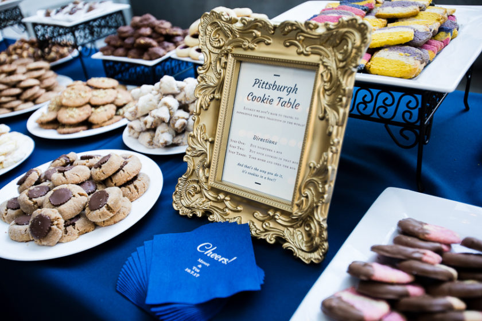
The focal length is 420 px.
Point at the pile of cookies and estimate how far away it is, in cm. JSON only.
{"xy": [86, 105], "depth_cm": 87.0}
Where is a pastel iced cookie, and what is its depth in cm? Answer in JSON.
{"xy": [407, 253], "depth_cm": 41.8}
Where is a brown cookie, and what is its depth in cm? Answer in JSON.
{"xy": [74, 114], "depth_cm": 84.2}
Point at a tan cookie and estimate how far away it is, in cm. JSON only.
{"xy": [66, 200], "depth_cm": 55.2}
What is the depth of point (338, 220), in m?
0.580
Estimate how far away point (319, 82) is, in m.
0.490
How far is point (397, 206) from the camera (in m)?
0.521
